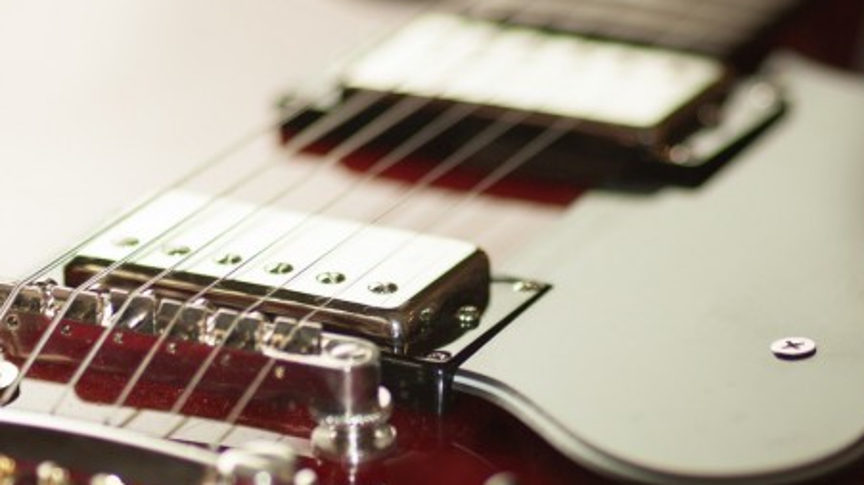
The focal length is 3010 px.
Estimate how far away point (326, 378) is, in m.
0.467
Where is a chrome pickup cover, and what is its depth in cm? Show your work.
Position in the image: (292, 267)
Edge pixels: (85, 244), (487, 294)
Apparent size = sqrt((487 - 85)^2 + (294 - 244)^2) = 405 px
True size: about 6.8 cm
Distance from the camera = focal length * true size / apparent size = 3010 * 6.8 / 405 = 50.5 cm
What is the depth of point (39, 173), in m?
0.573
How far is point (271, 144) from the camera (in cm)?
58.5
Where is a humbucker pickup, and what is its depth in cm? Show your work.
Position in the image: (543, 96)
Edge pixels: (286, 100), (776, 112)
Apparent size = sqrt((776 - 286)^2 + (112 - 100)^2) = 490 px
True size: about 9.7 cm
Distance from the camera = focal length * true size / apparent size = 3010 * 9.7 / 490 = 59.6 cm
